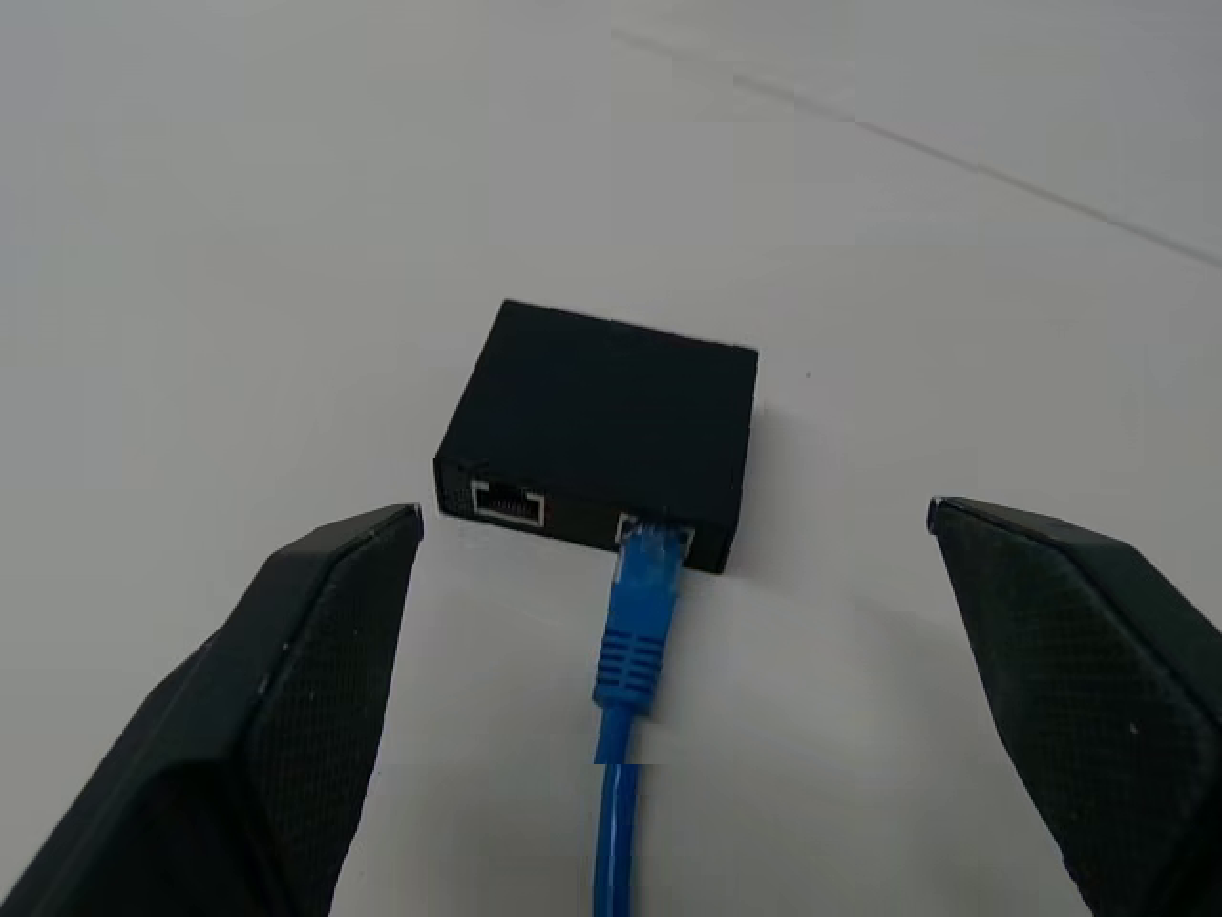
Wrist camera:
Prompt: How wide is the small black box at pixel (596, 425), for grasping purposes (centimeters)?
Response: Roughly 5.6 cm.

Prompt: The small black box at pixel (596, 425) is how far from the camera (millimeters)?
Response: I'd estimate 147 mm.

